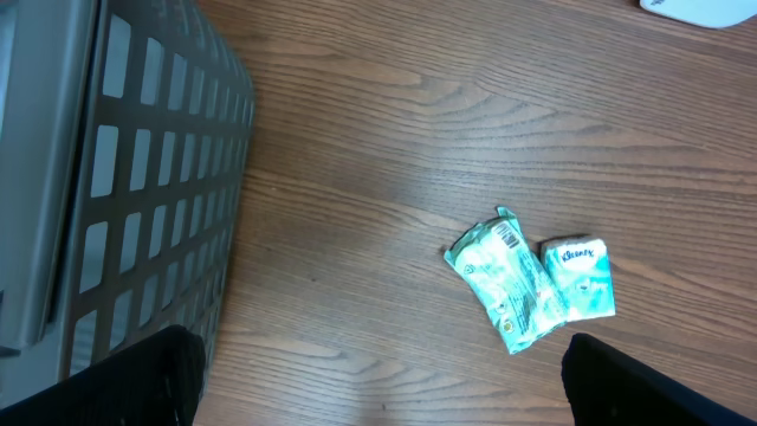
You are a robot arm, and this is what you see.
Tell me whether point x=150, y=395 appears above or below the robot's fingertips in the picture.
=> below
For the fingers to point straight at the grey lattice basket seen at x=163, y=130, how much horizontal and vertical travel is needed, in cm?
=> left: 9.8 centimeters and up: 3.0 centimeters
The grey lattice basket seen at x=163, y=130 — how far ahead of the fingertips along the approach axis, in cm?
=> 10.1 centimeters
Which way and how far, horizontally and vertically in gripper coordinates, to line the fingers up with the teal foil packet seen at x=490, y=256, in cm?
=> right: 10.2 centimeters and down: 12.0 centimeters
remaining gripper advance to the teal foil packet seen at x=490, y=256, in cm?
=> 23.3 centimeters
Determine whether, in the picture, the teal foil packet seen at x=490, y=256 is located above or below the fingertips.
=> above
